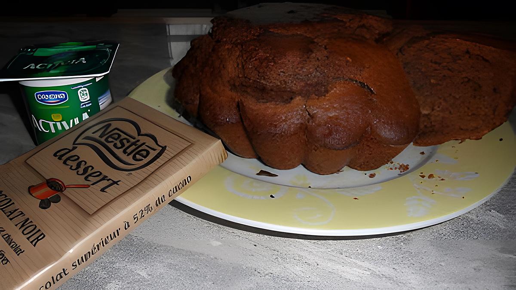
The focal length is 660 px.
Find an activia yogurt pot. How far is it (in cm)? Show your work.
Pixel: (64, 102)
Opposite edges: (29, 112), (108, 90)
Span in pixels = √((108 − 29)² + (112 − 90)²) = 82 px
Physical span ≈ 6.2 cm
Distance from the camera = focal length × physical span ÷ span in pixels = 660 × 6.2 ÷ 82 = 49.9 cm
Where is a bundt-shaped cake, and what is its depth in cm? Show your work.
Pixel: (300, 91)
Opposite edges: (172, 72), (418, 110)
Span in pixels = √((418 − 172)² + (110 − 72)²) = 249 px
Physical span ≈ 17.5 cm
Distance from the camera = focal length × physical span ÷ span in pixels = 660 × 17.5 ÷ 249 = 46.4 cm
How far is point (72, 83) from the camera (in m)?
0.485
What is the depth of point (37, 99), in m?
0.485
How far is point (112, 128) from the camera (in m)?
0.477
